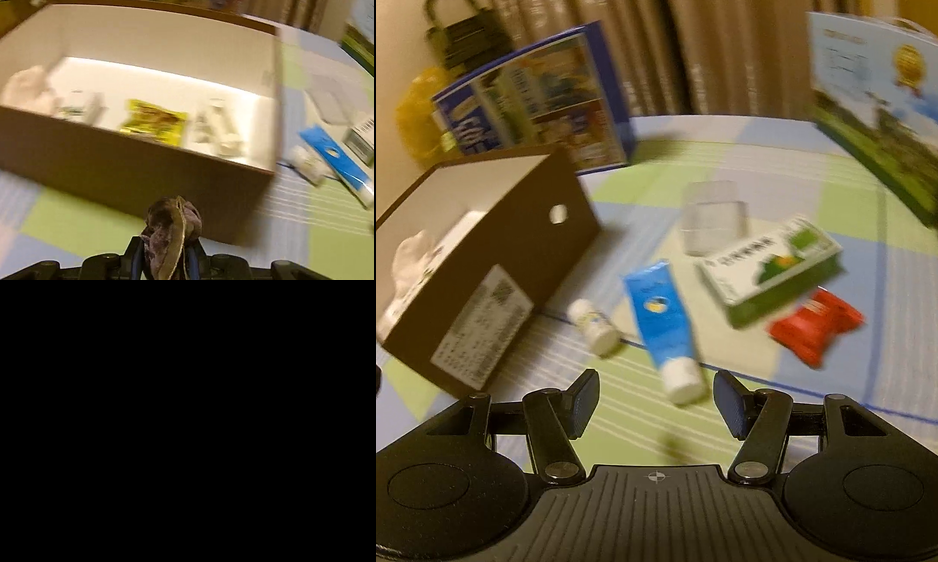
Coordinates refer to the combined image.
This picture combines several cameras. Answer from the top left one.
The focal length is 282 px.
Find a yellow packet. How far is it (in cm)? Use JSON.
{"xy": [155, 122], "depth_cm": 32.9}
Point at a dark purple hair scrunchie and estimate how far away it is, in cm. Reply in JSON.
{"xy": [169, 234], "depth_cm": 13.0}
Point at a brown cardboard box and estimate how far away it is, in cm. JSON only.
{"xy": [112, 162], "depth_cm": 20.8}
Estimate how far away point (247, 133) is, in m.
0.346
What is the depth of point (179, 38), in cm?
35.9
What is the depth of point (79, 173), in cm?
24.0
